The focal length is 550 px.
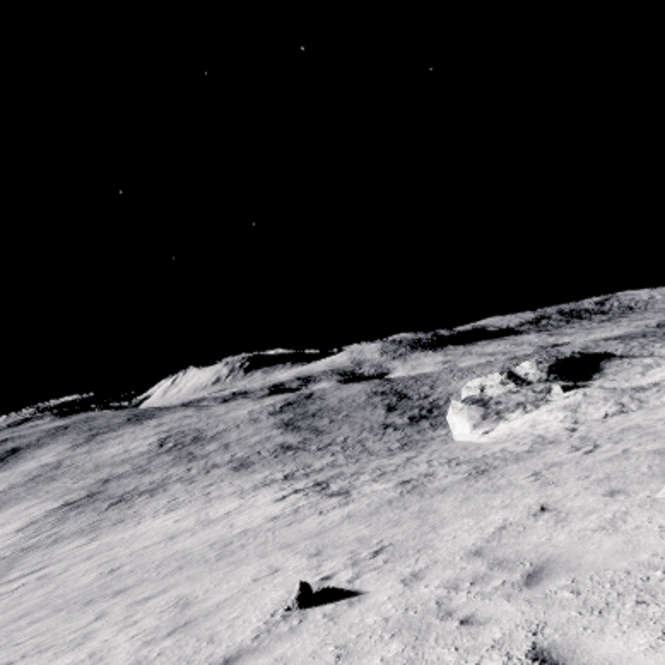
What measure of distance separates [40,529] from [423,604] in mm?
46050

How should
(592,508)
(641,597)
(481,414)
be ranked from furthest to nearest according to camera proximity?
(481,414) → (592,508) → (641,597)

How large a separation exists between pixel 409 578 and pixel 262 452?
52.6 m

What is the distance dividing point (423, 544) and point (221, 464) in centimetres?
4925

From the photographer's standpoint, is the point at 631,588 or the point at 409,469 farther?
the point at 409,469

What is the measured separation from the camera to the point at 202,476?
51045mm

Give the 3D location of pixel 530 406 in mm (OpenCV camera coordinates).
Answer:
(13099, 5428, 39157)

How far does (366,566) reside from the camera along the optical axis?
9.59 metres

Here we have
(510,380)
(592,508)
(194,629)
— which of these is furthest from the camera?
(510,380)

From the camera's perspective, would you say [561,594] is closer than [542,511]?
Yes

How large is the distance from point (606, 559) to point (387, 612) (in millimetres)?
2654

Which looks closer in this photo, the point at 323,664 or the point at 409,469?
the point at 323,664

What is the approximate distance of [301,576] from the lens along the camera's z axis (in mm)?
10140

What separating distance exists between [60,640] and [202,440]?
6764 centimetres

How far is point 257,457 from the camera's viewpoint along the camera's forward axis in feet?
185

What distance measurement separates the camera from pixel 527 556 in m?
7.72

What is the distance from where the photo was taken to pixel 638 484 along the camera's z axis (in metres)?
10.1

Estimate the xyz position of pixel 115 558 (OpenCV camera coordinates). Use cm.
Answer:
(-905, 952, 2085)

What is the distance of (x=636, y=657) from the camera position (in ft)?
14.1

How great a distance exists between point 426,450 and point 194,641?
33026 mm

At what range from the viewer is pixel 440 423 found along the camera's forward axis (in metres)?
59.3

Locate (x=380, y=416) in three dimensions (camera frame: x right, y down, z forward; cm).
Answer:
(556, 1120, 6967)

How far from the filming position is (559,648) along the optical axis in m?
4.75
